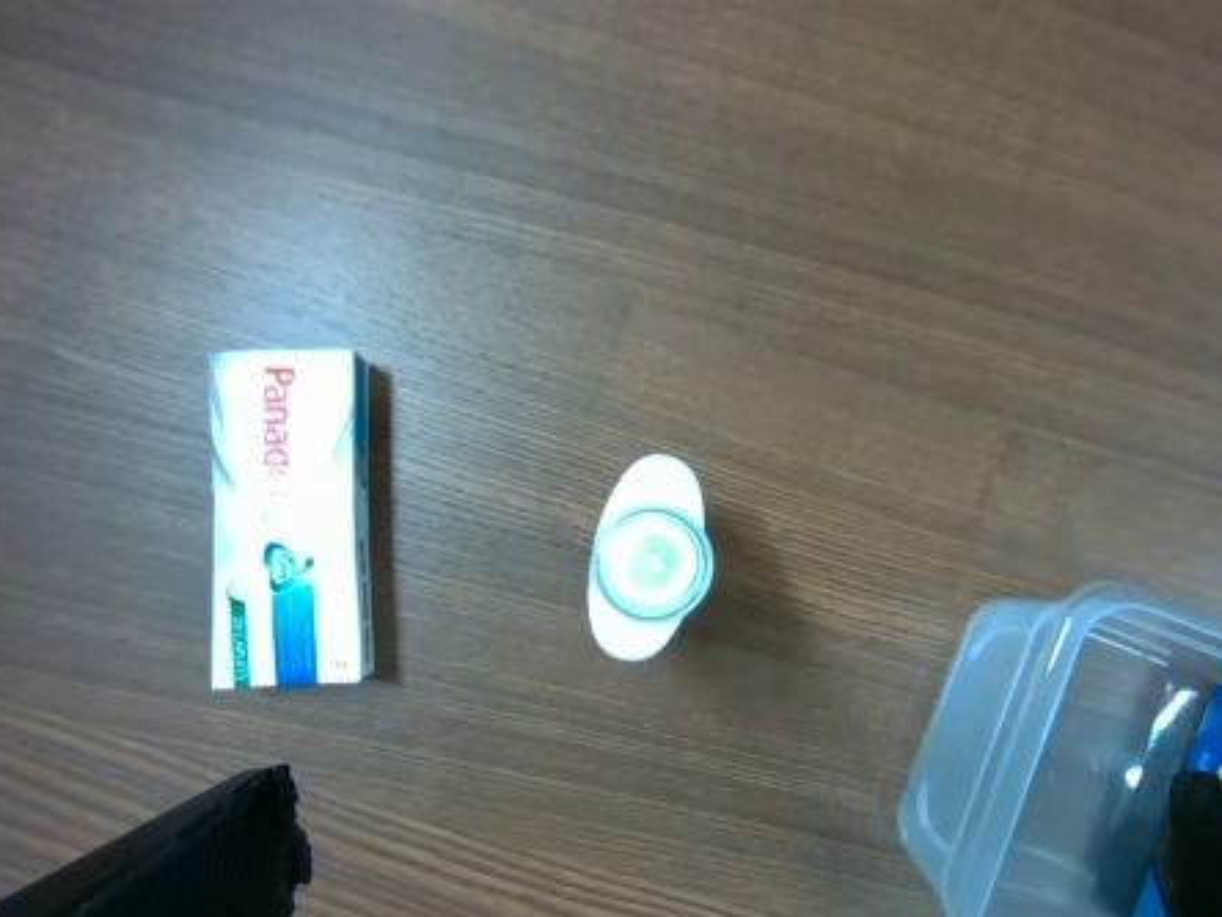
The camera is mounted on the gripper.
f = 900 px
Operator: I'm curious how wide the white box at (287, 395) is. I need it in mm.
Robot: 50 mm.
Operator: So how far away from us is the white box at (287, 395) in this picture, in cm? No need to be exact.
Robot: 32 cm.
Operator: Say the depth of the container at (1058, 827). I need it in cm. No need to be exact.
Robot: 37 cm.
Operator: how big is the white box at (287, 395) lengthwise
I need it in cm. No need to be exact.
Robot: 12 cm.
